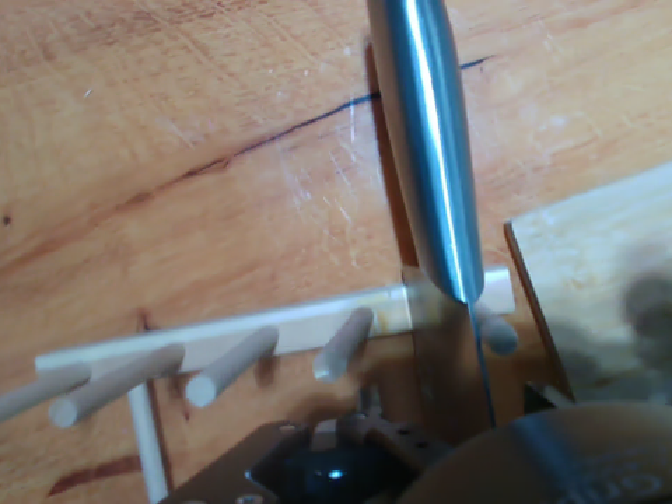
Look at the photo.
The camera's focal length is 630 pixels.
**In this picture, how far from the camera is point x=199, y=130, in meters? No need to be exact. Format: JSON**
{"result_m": 0.29}

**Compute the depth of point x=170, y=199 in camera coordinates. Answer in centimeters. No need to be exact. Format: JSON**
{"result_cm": 30}

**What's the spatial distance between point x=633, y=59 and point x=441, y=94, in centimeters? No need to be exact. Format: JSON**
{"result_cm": 14}

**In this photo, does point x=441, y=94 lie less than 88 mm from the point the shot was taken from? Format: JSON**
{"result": false}

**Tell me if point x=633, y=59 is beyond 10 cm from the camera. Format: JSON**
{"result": true}

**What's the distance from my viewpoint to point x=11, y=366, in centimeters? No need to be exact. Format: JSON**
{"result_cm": 31}

